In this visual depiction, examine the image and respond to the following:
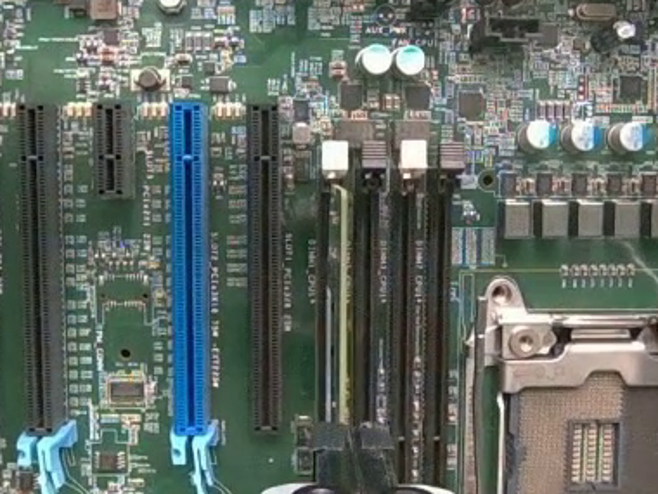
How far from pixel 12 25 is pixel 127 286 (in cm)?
7.8

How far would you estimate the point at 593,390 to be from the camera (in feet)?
0.655

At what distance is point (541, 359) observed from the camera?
19.5 centimetres

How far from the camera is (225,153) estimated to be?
7.43 inches

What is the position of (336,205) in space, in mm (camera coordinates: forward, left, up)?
(180, -2, 11)

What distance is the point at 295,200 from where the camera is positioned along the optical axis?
191mm

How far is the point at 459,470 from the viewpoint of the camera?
202mm

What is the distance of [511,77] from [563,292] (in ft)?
0.208

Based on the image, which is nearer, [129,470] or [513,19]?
[513,19]

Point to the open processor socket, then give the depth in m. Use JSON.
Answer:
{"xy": [599, 434], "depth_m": 0.202}

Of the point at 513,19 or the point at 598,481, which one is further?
the point at 598,481

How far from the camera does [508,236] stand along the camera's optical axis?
0.622 ft

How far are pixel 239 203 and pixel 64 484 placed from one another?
0.096 metres

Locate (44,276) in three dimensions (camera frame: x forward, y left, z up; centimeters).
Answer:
(18.6, 7.8, -0.8)

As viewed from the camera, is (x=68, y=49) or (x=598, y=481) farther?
(x=598, y=481)

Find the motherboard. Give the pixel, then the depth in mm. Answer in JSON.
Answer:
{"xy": [125, 486], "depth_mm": 198}

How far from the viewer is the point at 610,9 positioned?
18.7 cm

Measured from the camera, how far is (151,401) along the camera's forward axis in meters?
0.196

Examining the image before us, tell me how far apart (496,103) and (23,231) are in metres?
0.136
